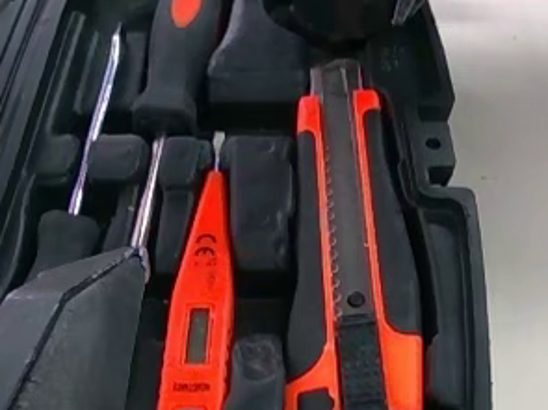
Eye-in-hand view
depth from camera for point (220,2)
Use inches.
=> 11.5 inches
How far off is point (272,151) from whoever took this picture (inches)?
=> 9.4 inches
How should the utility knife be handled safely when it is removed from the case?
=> By its handle, with the blade retracted
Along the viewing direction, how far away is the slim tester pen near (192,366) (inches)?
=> 7.6 inches
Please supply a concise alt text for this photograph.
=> Hand tools in a black molded case
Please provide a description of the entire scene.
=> An open black molded case holds several hand tools, including a red-orange voltage tester, a black and red-orange utility knife, and tools with slim metal shafts. The case rests on a plain, pale surface visible at the right. A dark grey angular object, possibly part of a gripper, extends into view at the lower left.
